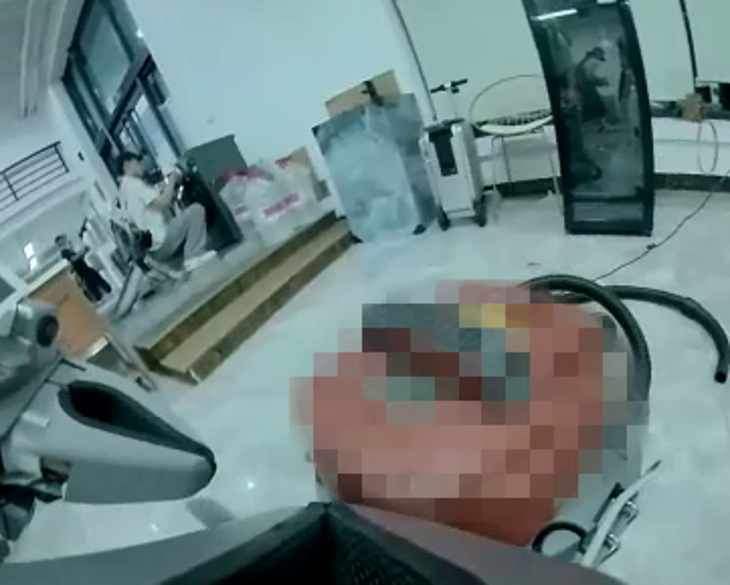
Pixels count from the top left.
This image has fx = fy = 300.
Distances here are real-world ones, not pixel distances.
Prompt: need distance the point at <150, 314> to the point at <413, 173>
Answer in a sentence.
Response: Going straight from the point at <150, 314> to the point at <413, 173> covers 1.95 m.

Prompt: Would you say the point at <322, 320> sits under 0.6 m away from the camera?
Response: No

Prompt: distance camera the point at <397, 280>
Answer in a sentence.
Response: The distance from the camera to the point at <397, 280> comes out to 1.48 m.

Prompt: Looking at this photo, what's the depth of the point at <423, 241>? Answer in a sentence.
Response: Relative to the camera, the point at <423, 241> sits at a depth of 1.81 m.

